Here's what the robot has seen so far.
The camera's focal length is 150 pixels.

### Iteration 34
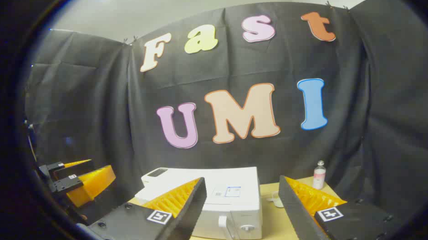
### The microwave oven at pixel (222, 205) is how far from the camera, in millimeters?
337 mm.


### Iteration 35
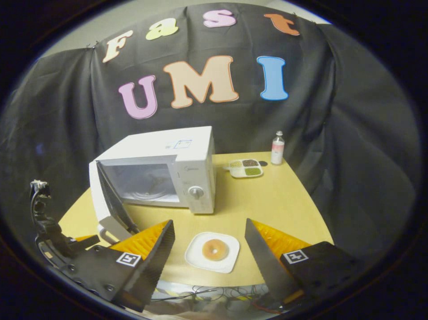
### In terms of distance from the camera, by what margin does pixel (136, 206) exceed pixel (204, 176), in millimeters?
152 mm.

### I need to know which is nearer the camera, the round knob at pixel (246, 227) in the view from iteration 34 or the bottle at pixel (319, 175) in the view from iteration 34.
The round knob.

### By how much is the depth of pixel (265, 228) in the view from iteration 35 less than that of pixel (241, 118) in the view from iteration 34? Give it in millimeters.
630 mm.

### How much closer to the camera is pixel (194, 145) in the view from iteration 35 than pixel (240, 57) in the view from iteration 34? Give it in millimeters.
293 mm.

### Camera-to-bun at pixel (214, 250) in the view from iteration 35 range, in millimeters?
317 mm.

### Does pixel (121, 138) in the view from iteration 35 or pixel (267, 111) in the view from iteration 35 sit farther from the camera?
Pixel (121, 138) in the view from iteration 35.

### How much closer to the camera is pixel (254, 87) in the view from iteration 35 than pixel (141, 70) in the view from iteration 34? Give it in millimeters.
258 mm.

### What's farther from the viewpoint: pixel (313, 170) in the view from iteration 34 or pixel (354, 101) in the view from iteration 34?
Pixel (313, 170) in the view from iteration 34.

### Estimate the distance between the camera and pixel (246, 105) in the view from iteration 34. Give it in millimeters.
727 mm.

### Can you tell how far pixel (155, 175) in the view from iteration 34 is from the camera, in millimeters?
635 mm.

